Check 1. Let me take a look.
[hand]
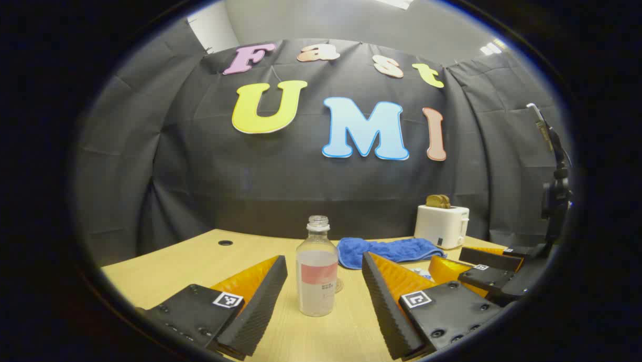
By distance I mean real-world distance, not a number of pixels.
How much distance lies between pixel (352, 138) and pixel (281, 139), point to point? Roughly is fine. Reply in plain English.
They're about 30 cm apart.
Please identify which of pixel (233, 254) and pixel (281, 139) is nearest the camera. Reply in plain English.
That's pixel (233, 254).
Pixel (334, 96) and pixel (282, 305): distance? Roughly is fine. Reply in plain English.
Roughly 85 cm.
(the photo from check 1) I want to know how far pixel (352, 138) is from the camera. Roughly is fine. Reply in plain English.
The depth is 67 cm.
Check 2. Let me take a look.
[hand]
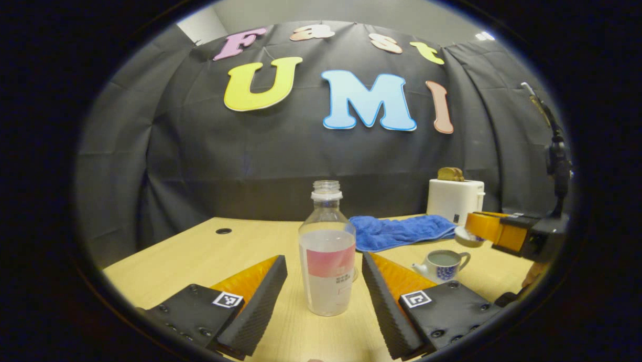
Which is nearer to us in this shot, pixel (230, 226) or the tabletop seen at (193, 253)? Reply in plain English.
the tabletop seen at (193, 253)
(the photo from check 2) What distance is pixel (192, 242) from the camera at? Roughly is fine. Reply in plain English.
I'd say 36 cm.
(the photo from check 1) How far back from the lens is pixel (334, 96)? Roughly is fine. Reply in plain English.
Maybe 68 cm.
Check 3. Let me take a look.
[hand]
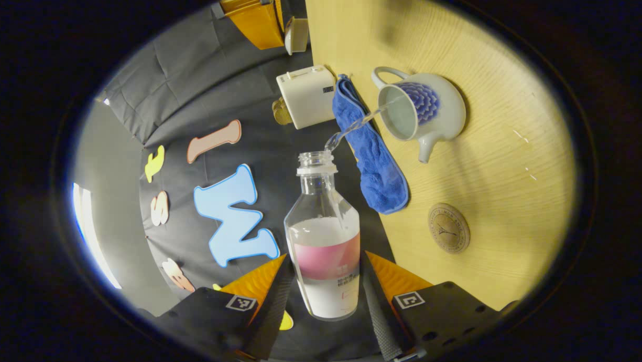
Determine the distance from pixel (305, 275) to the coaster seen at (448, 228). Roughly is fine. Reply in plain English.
Around 23 cm, point to point.
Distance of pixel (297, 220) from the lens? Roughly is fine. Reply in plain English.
Maybe 11 cm.
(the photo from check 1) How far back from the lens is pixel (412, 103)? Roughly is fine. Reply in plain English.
Roughly 69 cm from the viewpoint.
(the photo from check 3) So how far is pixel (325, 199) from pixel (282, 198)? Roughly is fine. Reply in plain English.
About 46 cm, straight-line.
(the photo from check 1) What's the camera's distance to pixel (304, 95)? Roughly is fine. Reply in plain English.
It's about 68 cm away.
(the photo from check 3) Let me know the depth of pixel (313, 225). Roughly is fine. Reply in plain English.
11 cm from the camera.
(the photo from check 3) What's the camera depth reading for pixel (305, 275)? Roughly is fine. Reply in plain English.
11 cm or so.
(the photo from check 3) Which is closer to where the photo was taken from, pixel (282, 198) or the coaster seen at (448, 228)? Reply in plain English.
The coaster seen at (448, 228) is the nearer one.
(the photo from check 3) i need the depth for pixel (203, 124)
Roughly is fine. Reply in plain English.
Close to 66 cm.
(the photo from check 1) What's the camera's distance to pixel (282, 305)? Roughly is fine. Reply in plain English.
The camera is 23 cm from pixel (282, 305).
